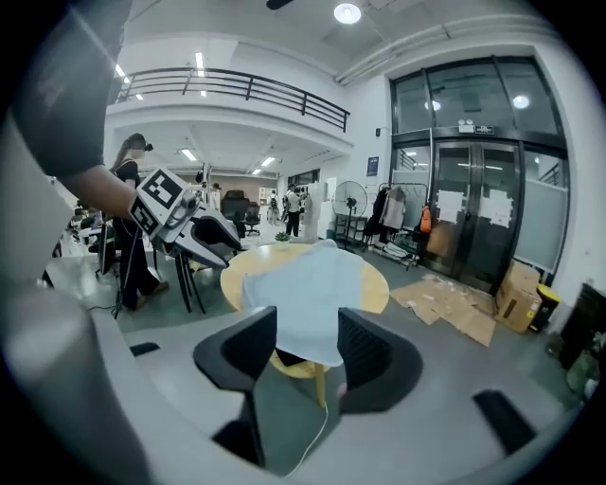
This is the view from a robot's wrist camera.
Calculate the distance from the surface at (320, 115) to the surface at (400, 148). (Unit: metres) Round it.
2.1
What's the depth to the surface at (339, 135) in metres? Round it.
3.0
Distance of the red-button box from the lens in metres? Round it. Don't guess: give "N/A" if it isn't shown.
N/A
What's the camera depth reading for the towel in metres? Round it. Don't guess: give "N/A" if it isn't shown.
0.4
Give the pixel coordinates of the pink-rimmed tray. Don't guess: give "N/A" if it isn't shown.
N/A
